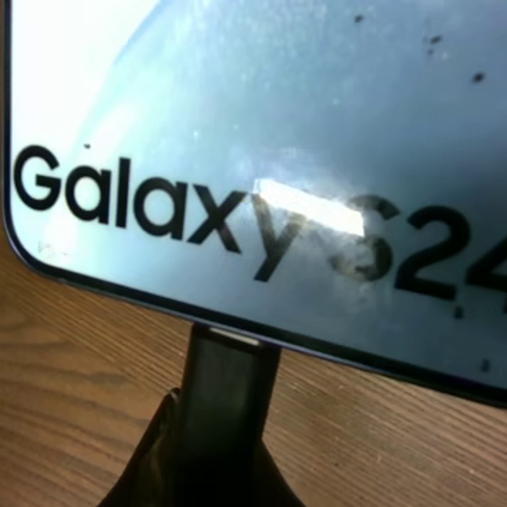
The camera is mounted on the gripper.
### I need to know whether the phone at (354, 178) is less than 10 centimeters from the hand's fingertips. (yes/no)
Yes

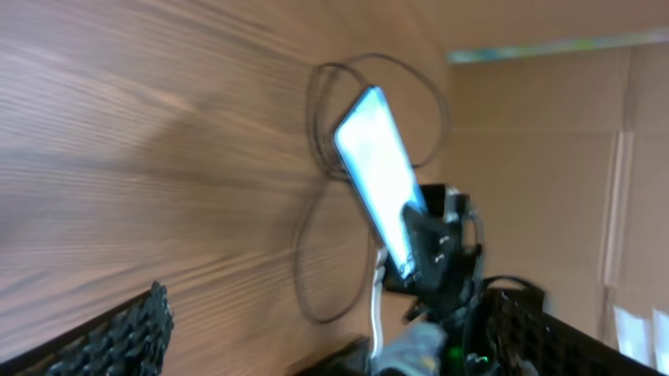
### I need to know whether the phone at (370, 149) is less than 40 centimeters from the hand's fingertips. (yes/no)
Yes

